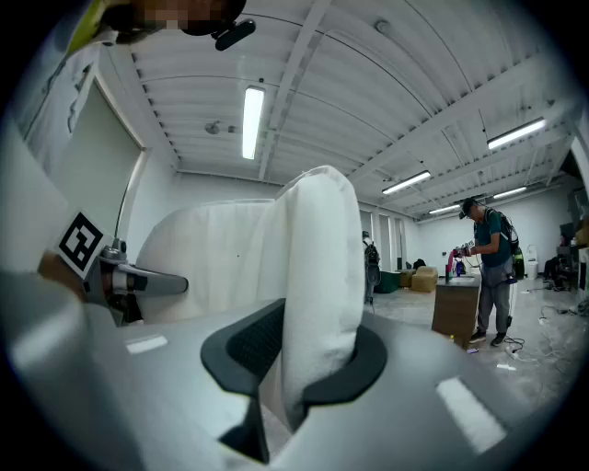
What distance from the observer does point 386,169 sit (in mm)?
2582

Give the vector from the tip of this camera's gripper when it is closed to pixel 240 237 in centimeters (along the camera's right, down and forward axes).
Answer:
(-6.8, -4.6, 6.8)

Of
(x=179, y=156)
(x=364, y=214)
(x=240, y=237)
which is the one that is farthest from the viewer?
(x=364, y=214)

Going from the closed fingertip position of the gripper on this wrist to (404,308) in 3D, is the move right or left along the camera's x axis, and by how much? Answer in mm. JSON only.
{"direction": "right", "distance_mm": 2119}

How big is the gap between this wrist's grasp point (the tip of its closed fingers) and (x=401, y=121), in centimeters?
254.0

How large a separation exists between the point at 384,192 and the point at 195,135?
4.035 m

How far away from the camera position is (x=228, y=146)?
2.132 m

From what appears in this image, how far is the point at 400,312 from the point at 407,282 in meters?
2.058

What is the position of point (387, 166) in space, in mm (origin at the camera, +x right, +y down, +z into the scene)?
(1883, -1384, 2448)

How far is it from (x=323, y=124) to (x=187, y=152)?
8.511ft

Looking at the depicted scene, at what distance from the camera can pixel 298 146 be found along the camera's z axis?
2.187 metres

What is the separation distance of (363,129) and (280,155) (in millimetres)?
1515

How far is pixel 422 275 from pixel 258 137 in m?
5.112

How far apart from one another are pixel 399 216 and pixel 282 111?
17.689 feet

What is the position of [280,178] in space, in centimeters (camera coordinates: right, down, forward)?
(-40.8, -127.4, 312.4)

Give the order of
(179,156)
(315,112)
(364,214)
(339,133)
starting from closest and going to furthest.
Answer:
(315,112), (339,133), (179,156), (364,214)

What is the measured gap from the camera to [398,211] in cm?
448.4

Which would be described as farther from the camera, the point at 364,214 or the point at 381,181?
the point at 364,214

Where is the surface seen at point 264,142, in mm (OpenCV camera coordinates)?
(-554, -1512, 2062)

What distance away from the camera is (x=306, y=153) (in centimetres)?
235.0

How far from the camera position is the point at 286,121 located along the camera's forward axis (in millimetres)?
1671

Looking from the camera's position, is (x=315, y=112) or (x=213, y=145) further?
(x=213, y=145)

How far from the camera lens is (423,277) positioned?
2.951m

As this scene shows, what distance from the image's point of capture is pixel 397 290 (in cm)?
339.6

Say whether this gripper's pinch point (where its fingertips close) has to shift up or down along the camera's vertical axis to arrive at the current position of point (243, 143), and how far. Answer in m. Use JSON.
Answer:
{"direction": "up", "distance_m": 1.266}

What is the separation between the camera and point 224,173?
2.697m

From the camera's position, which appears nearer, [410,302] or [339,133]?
[339,133]
